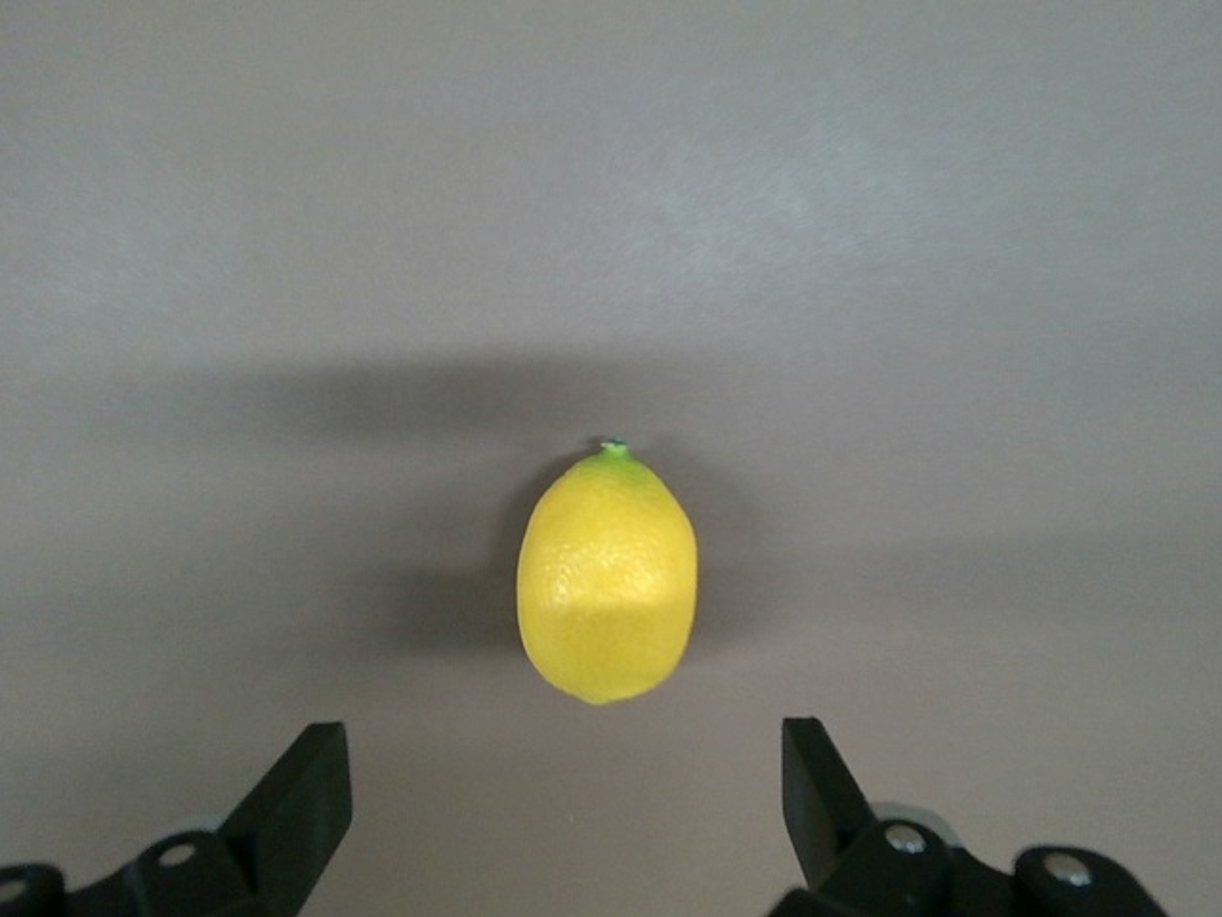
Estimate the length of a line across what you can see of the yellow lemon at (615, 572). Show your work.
Real size ~ 5.8 cm
Edges: (516, 572), (697, 572)
Size in the image = 697 - 516 = 181 px
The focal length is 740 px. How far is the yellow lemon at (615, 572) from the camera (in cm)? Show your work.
Depth = focal length * real size / size in the image = 740 * 5.8 / 181 = 23.7 cm
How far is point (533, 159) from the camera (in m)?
0.26
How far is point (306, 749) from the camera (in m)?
0.14
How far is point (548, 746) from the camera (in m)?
0.31
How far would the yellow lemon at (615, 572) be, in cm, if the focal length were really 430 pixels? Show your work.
Depth = focal length * real size / size in the image = 430 * 5.8 / 181 = 13.8 cm
